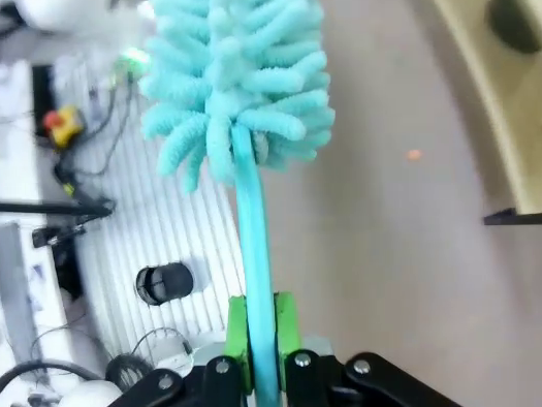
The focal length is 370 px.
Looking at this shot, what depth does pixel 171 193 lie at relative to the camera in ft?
2.631

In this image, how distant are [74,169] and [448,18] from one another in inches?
35.42

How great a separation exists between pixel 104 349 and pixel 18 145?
0.586 meters

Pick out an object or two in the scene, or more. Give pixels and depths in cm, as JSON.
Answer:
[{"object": "shelf", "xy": [510, 97], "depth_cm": 33.8}]

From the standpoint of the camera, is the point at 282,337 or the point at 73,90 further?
the point at 73,90

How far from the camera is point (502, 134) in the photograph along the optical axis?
0.341 m

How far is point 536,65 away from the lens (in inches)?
12.80

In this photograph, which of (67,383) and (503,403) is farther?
(67,383)

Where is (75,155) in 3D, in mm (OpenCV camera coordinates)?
(-513, -128, 886)

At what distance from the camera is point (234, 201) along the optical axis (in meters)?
0.600

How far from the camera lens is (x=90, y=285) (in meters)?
0.861

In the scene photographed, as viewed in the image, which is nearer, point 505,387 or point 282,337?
point 282,337

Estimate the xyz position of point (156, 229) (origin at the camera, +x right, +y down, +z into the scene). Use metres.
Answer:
(-0.257, 0.059, 0.810)

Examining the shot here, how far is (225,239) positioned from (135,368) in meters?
0.393

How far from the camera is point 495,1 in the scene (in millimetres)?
338

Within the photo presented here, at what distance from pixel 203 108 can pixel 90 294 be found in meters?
0.888

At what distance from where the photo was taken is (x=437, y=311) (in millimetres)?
498

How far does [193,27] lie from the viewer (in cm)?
12.8
